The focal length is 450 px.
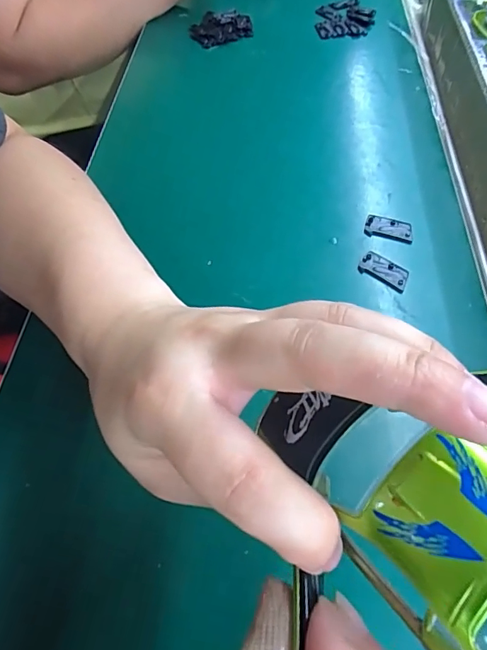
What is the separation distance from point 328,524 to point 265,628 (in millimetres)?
33

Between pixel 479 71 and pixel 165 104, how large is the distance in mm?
360

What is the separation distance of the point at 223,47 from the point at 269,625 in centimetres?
49.8

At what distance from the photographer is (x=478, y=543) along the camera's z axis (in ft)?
0.34

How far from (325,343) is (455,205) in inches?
10.72

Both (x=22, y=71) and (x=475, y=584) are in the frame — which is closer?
(x=475, y=584)

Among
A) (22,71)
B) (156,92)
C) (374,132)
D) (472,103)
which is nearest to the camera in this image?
(472,103)

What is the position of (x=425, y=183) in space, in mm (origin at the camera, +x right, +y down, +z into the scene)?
(146, -114, 346)

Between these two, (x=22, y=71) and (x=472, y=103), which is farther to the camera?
(x=22, y=71)

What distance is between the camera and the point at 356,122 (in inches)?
14.84

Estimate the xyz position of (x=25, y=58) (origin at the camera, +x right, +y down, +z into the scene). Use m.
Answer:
(-0.227, -0.278, 0.444)

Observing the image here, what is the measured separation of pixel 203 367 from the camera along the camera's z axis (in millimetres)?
137

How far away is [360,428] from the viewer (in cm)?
14.6

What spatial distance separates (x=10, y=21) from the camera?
42.3 cm

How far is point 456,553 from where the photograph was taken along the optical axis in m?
0.11

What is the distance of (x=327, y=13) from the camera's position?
47.5 centimetres

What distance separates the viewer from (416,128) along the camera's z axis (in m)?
0.37

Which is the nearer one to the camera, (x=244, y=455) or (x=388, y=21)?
(x=244, y=455)

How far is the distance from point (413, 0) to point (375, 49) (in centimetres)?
11.9

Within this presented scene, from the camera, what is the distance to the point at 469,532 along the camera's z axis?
0.11 meters

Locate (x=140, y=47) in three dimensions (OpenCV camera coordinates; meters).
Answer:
(-0.123, -0.334, 0.508)

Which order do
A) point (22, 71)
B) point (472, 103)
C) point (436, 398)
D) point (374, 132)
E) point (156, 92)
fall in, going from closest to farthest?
point (436, 398) < point (472, 103) < point (374, 132) < point (22, 71) < point (156, 92)

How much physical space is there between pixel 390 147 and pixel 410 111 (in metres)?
0.05
